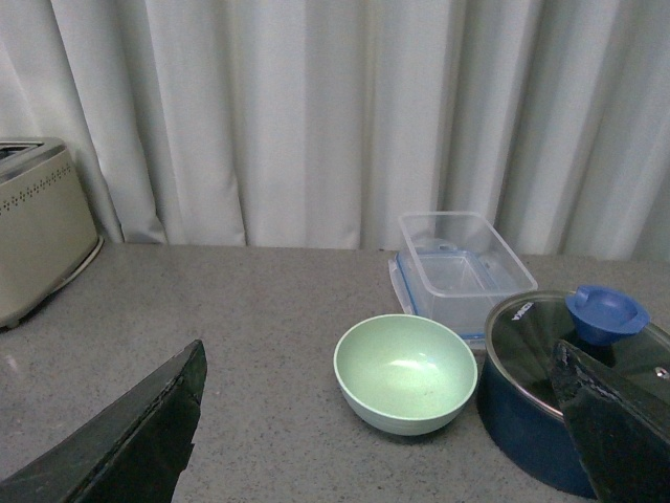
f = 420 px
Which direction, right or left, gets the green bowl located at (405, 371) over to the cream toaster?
left
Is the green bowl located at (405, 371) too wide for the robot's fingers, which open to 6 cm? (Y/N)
Y
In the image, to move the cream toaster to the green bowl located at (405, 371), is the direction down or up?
down
